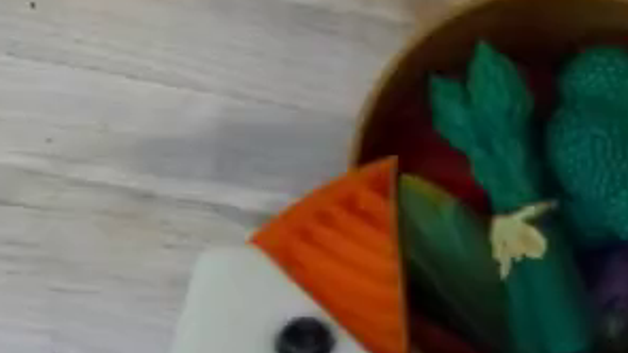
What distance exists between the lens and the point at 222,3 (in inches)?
13.39

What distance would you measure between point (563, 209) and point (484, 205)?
0.092ft

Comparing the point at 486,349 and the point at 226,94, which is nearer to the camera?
the point at 486,349

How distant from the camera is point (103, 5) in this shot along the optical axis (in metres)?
0.342

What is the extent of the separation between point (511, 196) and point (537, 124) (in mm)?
33

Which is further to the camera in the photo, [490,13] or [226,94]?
[226,94]

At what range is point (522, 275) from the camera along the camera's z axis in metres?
0.233

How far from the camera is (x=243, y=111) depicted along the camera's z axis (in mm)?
335

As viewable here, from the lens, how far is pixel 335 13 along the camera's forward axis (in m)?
0.338

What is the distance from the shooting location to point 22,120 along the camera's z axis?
33.7cm

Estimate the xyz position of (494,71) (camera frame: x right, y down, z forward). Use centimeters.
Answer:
(5.7, -3.3, 24.0)

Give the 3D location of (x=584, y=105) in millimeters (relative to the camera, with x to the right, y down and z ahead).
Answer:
(87, -23, 239)

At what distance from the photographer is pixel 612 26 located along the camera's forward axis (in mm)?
249

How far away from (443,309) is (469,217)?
0.031 metres

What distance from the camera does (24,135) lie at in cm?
33.6

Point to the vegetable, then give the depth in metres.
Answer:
(505, 224), 0.235 metres

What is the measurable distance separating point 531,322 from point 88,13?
0.740 ft
